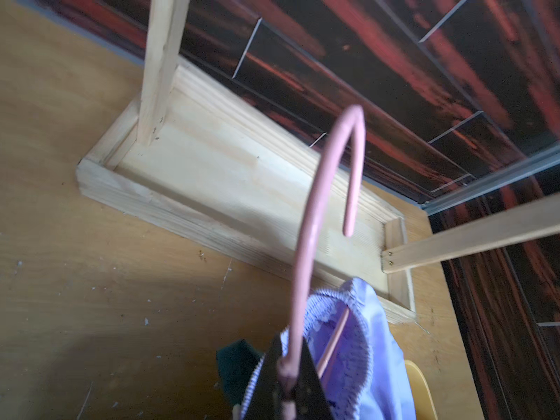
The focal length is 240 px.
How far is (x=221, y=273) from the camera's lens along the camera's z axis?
33.0cm

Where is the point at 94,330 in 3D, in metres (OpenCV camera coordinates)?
(-0.188, 0.115, 0.240)

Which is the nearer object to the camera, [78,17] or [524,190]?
[78,17]

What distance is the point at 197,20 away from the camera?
34.8 cm

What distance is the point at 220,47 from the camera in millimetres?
379

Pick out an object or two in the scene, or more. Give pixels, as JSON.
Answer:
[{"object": "pink hanger", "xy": [316, 203]}]

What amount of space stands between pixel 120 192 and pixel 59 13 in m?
0.295

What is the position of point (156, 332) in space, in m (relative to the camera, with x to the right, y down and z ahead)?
(-0.140, 0.130, 0.267)

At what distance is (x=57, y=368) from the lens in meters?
0.217

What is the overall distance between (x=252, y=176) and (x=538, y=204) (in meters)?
0.438

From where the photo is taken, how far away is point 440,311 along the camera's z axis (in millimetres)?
603

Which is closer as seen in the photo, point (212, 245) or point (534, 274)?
point (212, 245)

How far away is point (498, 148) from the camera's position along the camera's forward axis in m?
0.558

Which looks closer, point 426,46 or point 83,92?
point 83,92

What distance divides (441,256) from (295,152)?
0.319 m

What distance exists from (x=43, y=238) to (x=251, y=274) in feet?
0.782

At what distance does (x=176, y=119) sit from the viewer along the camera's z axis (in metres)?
0.377

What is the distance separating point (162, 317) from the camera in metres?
0.275
